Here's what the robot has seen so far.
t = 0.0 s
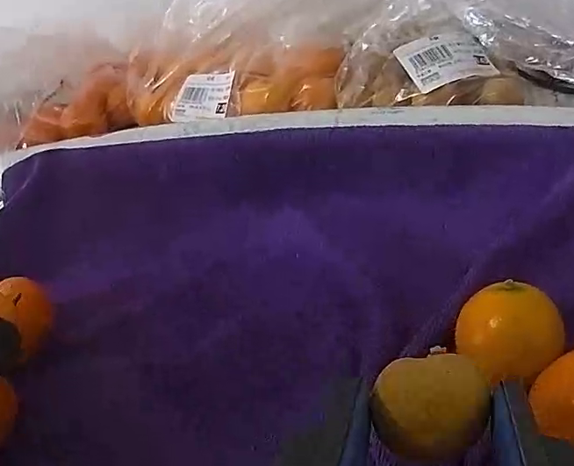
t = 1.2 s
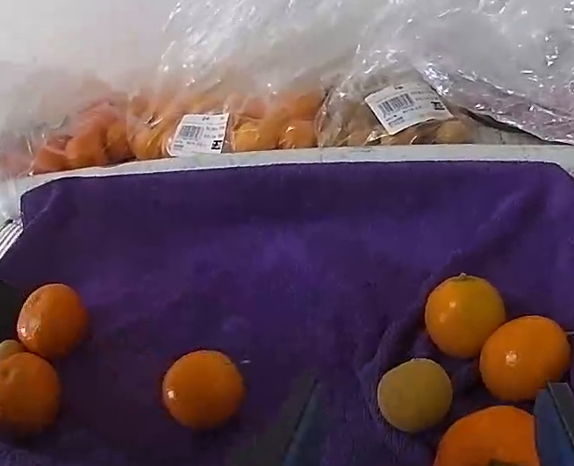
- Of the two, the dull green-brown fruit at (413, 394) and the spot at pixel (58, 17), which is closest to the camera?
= dull green-brown fruit at (413, 394)
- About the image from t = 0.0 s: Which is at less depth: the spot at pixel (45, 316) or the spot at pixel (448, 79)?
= spot at pixel (45, 316)
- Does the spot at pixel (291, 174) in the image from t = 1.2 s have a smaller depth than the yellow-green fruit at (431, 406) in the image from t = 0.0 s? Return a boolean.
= false
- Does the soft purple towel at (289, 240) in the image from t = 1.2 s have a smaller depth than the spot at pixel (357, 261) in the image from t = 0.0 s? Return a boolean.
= false
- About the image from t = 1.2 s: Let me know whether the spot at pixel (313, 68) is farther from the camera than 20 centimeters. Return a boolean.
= true
